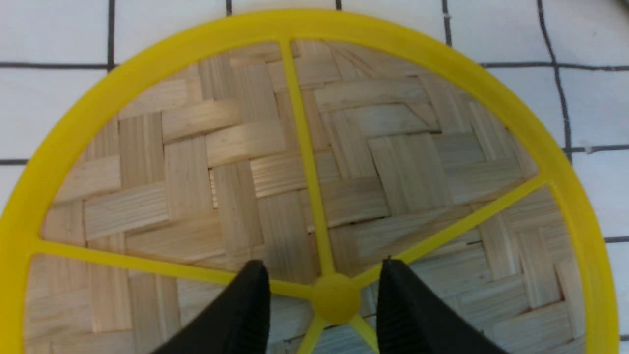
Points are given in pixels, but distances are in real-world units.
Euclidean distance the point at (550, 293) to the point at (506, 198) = 0.037 meters
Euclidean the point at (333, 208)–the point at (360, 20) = 0.084 meters
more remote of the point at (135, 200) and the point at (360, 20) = The point at (360, 20)
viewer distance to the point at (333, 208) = 0.145 meters
